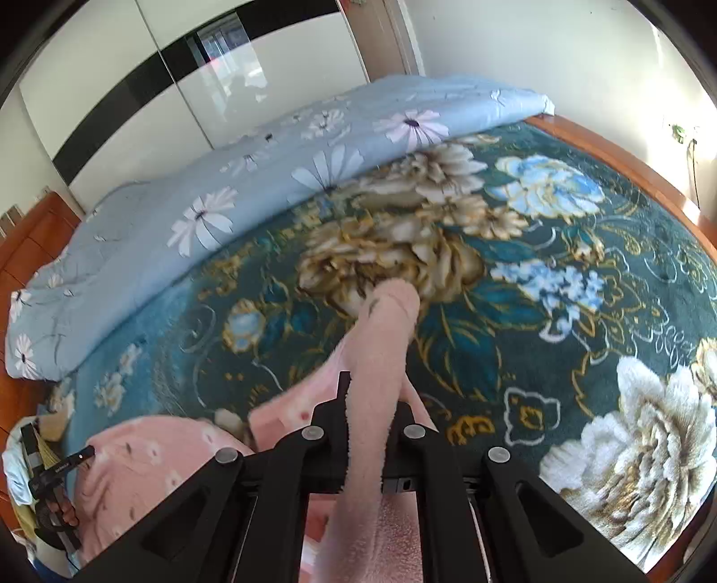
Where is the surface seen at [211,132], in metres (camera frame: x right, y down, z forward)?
(-0.906, -1.069, 1.262)

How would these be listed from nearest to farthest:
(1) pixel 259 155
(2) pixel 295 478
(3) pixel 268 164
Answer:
(2) pixel 295 478 → (3) pixel 268 164 → (1) pixel 259 155

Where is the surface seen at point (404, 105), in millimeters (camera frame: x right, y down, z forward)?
(111, -472, 516)

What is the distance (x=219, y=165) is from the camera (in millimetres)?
782

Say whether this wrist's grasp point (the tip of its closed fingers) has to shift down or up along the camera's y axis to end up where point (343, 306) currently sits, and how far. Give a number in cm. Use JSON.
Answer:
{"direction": "up", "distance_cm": 3.5}

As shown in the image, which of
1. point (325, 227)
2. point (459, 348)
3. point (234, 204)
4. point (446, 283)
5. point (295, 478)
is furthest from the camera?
point (234, 204)

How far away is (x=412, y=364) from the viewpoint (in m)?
0.236

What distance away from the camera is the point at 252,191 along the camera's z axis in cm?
47.1

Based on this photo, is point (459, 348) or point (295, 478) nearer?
point (295, 478)

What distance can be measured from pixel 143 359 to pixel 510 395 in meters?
0.577

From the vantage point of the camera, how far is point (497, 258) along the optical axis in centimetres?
27.5

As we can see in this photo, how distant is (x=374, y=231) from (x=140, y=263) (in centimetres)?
59.1

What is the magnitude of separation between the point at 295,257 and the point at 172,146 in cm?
163.2

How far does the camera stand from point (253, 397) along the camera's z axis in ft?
0.877

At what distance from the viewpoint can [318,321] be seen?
11.81 inches

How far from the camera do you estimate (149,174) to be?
123.8 cm

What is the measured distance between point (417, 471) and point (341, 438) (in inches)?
1.09

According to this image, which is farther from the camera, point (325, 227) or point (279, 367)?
point (325, 227)

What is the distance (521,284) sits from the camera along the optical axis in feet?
0.809

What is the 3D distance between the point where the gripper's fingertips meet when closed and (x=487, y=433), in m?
0.130

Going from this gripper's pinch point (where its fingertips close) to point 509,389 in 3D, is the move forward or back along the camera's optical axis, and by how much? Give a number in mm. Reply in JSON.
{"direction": "forward", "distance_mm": 66}

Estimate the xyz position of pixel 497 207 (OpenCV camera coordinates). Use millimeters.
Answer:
(190, -132, 321)

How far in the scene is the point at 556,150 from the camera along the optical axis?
1.213 feet

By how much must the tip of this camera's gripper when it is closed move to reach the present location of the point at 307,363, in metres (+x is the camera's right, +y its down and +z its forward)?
(-0.053, 0.023, 0.143)

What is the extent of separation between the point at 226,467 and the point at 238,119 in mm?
1832

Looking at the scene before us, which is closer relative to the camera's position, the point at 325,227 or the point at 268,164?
the point at 325,227

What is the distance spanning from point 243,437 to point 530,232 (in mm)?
405
